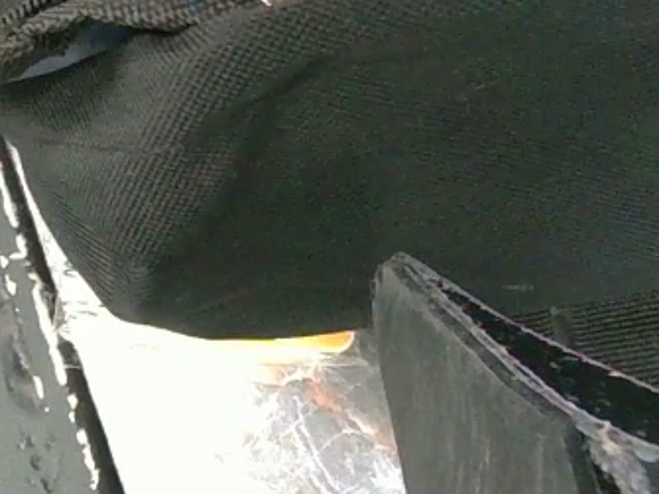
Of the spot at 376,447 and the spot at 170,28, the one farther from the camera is the spot at 376,447.
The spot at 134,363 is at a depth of 25.1 centimeters.
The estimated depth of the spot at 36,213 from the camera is 26.6 centimeters.
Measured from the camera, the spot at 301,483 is 23.5 centimeters away.
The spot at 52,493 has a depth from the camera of 24.5 centimeters.
